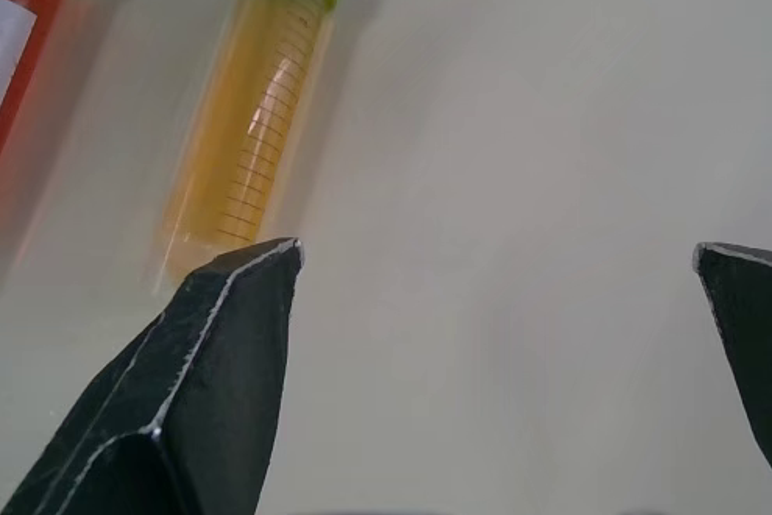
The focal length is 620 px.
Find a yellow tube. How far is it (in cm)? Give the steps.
Position in the image: (259, 114)
Edges: (203, 98), (300, 124)
Apparent size = sqrt((300 - 203)^2 + (124 - 98)^2) = 100 px
Actual size: about 3.1 cm
Depth = focal length * actual size / apparent size = 620 * 3.1 / 100 = 19.2 cm
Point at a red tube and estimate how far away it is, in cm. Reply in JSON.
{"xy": [2, 52], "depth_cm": 17.6}
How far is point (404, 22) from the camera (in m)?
0.230
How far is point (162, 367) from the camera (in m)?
0.062
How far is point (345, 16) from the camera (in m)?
0.226
